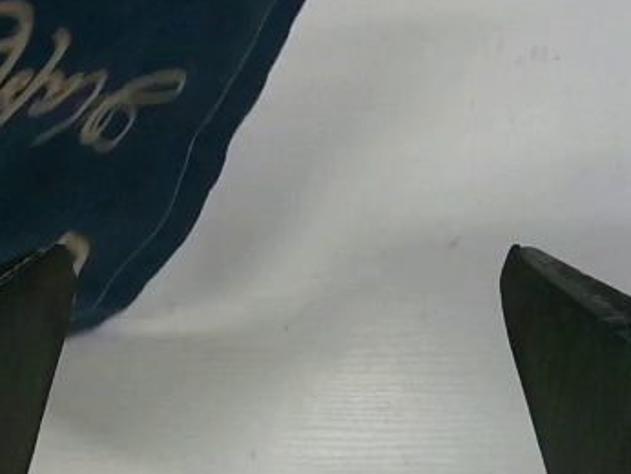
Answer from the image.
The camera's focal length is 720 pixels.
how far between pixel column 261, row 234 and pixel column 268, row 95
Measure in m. 0.092 meters or so.
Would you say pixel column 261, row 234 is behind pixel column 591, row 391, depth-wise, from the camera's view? yes
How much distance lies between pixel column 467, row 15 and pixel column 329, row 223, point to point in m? Roughly 0.159 meters.
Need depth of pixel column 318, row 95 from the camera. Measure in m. Looks like 0.443 meters.
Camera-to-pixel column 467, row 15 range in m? 0.443 meters.
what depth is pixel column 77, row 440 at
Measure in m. I'd say 0.404 meters.
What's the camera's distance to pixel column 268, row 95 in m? It's roughly 0.449 meters from the lens.
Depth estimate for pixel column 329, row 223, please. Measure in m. It's about 0.416 meters away.
